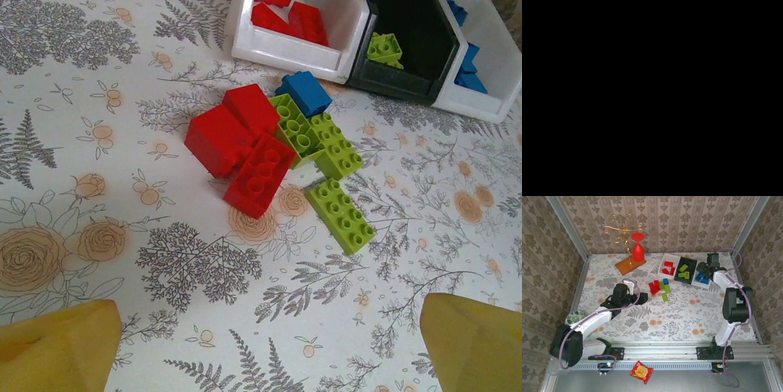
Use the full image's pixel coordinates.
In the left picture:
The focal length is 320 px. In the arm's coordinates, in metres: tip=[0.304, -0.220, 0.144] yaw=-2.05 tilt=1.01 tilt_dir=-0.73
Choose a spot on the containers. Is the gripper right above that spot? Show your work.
Containers: at (297, 50)
Going straight down, the gripper lands at: (193, 344)
Offset right in the picture ≈ 0.064 m
Offset up in the picture ≈ 0.248 m
Picture right, in the arm's axes = (cos(yaw), sin(yaw)) = (cos(-2.05), sin(-2.05)) = (-0.461, -0.887)
Picture up, in the arm's axes = (-sin(yaw), cos(yaw)) = (0.887, -0.461)
Move = offset right · picture right + offset up · picture up = 0.064 · (-0.461, -0.887) + 0.248 · (0.887, -0.461) = (0.190, -0.171) m
Goal = tip + move = (0.304, -0.220) + (0.190, -0.171) = (0.494, -0.391) m
Distance to move = √(0.190² + (-0.171)²) = 0.256 m
Lined up (within 0.02 m)? 0.256 ≥ 0.02, so no
